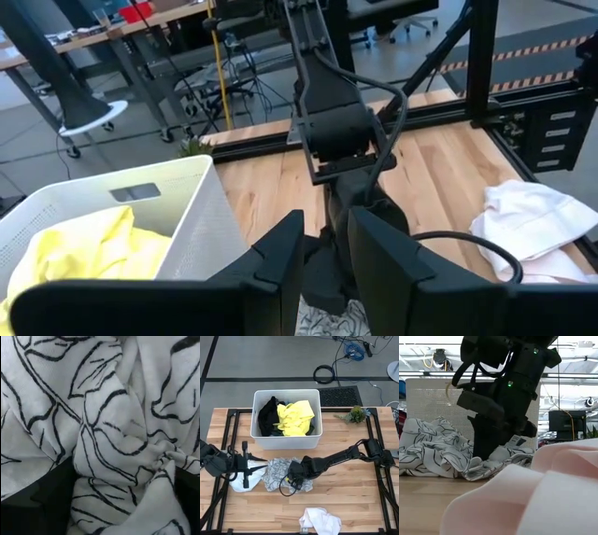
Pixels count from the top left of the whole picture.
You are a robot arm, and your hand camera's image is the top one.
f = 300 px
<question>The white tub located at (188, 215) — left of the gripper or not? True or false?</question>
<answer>True</answer>
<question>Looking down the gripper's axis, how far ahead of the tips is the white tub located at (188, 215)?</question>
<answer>Approx. 0.184 metres</answer>
